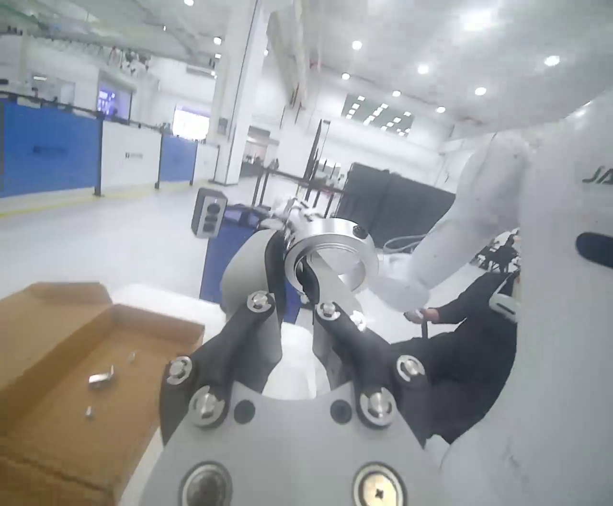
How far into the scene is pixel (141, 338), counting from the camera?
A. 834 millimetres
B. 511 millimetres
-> B. 511 millimetres
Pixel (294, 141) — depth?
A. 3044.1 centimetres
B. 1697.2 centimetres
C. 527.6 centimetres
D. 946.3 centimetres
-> C. 527.6 centimetres
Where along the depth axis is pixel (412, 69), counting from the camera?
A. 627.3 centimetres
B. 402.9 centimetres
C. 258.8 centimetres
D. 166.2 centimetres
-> B. 402.9 centimetres
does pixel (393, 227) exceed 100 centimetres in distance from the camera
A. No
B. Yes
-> B. Yes
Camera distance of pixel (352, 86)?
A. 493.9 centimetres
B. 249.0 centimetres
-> A. 493.9 centimetres
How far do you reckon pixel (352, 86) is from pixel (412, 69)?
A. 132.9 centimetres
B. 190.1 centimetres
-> A. 132.9 centimetres
